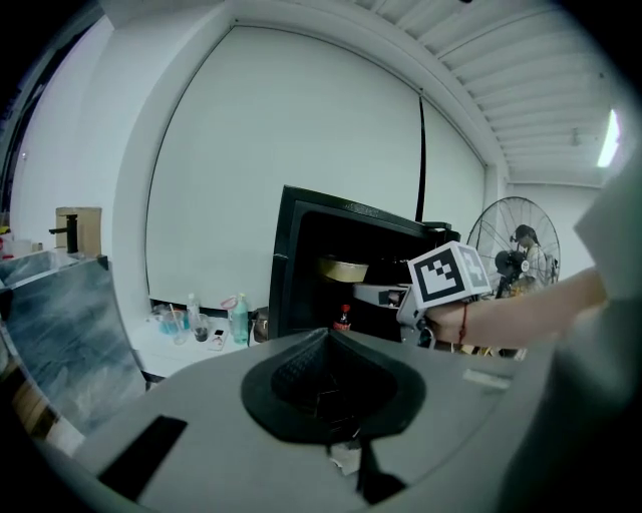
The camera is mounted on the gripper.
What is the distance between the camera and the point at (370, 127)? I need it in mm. Approximately 802mm.
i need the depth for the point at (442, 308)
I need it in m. Approximately 0.153m.
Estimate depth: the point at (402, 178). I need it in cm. Approximately 94.4cm.
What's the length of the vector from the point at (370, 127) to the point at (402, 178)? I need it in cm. Approximately 41.8cm.
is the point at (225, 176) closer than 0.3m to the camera No.
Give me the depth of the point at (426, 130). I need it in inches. Approximately 37.8in.
